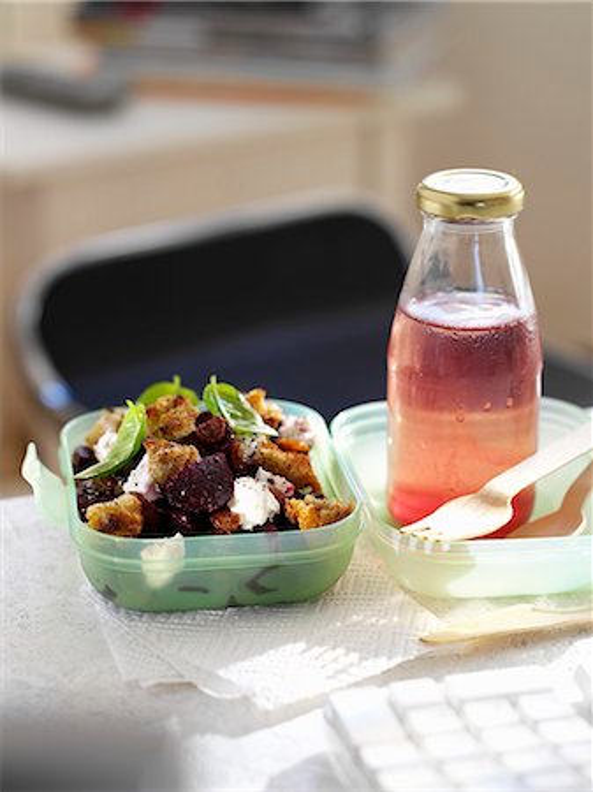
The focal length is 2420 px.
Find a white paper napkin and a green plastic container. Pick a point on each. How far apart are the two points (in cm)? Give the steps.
White paper napkin: at (273, 641), depth ≈ 91.6 cm
Green plastic container: at (206, 553), depth ≈ 91.4 cm
Difference in the image plane ≈ 4.2 cm
Depth difference = 91.6 - 91.4 = 0.2 cm
Distance = √(difference in the image plane² + depth difference²) = √(4.2² + 0.2²) = 4.2 cm
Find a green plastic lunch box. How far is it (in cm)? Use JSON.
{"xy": [319, 546], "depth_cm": 92.2}
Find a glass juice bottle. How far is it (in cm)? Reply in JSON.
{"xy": [461, 349], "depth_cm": 95.4}
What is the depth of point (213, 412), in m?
0.958
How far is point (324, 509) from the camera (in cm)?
93.1
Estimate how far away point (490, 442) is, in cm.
96.8
